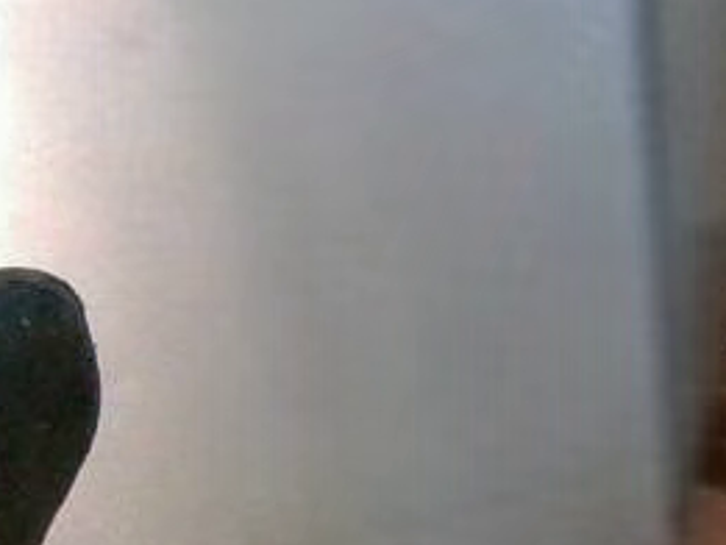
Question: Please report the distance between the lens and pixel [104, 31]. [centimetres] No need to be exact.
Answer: 51 centimetres

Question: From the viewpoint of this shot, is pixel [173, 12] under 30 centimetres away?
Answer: no

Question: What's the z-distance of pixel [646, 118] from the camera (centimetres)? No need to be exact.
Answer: 57 centimetres

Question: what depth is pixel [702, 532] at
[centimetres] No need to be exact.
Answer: 80 centimetres

